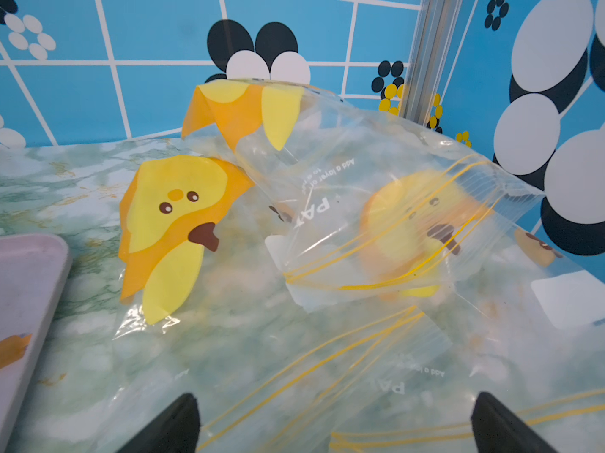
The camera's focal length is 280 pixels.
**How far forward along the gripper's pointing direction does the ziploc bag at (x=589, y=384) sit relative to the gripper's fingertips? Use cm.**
6.9 centimetres

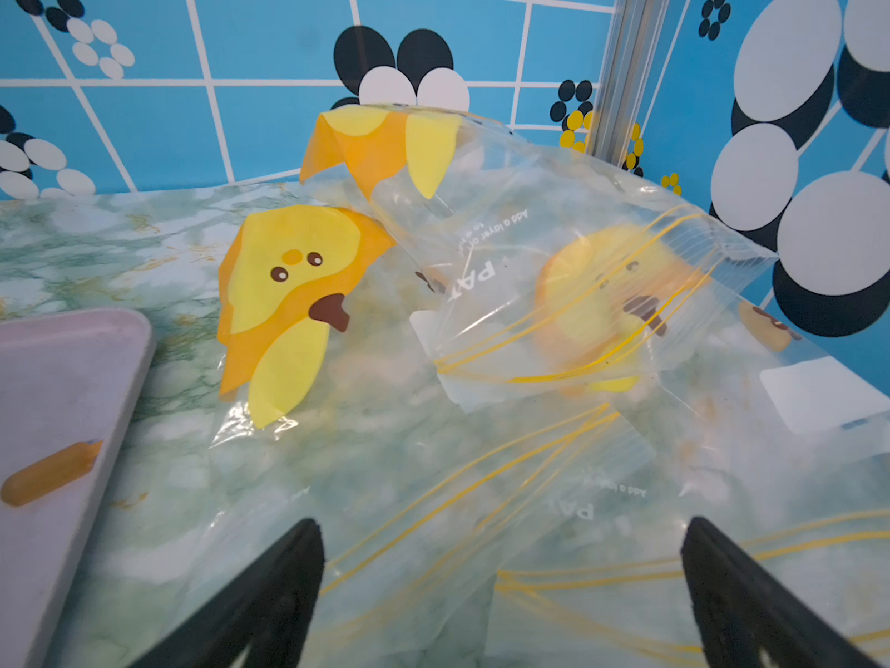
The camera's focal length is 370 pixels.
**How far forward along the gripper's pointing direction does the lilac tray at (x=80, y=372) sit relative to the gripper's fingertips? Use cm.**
9.9 centimetres

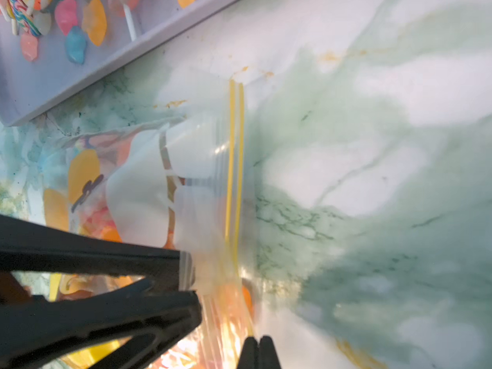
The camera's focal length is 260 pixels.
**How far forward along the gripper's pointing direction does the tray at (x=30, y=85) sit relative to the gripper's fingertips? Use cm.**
18.4 centimetres

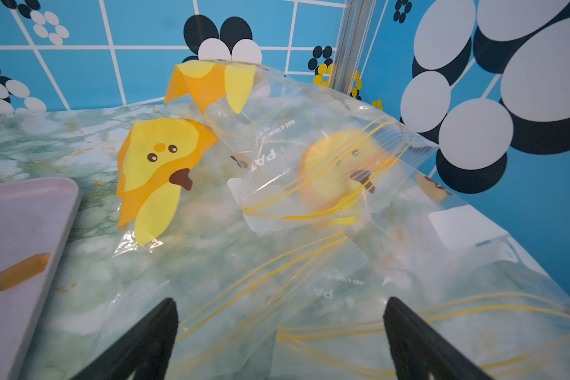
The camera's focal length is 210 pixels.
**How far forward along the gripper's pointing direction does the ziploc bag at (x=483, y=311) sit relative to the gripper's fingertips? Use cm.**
5.4 centimetres

